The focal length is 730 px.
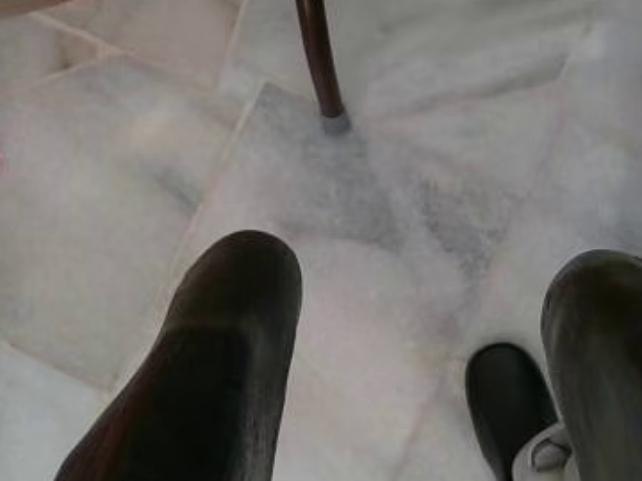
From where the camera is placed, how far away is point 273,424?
0.092 meters

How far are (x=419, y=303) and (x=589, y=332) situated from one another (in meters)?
0.564

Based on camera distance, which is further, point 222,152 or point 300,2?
point 222,152

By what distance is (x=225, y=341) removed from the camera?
0.247 ft

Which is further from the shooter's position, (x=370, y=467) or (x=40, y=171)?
(x=40, y=171)

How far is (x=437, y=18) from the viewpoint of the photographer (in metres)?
0.668

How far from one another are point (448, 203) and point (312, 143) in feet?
0.450

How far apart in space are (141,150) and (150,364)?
26.01 inches

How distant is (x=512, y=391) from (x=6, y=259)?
1.623 ft

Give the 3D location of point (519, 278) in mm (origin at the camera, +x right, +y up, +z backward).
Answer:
(176, -34, -634)

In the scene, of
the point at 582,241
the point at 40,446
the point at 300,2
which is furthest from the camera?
the point at 40,446

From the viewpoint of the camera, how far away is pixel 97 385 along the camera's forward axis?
0.695 m

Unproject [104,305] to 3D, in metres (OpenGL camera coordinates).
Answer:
(-0.205, -0.062, -0.701)

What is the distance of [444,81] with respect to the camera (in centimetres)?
66.1

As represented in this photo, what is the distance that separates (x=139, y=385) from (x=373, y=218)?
23.46 inches

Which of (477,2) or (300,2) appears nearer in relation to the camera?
(300,2)

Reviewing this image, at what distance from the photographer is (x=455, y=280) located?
2.112ft

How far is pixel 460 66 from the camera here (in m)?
0.660

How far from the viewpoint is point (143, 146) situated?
2.324 feet

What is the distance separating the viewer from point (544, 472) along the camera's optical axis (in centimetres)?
33.1

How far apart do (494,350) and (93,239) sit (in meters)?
0.390

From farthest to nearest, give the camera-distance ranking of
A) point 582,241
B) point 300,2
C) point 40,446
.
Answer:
1. point 40,446
2. point 582,241
3. point 300,2

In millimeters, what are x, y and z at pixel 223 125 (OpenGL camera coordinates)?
(-91, 108, -695)
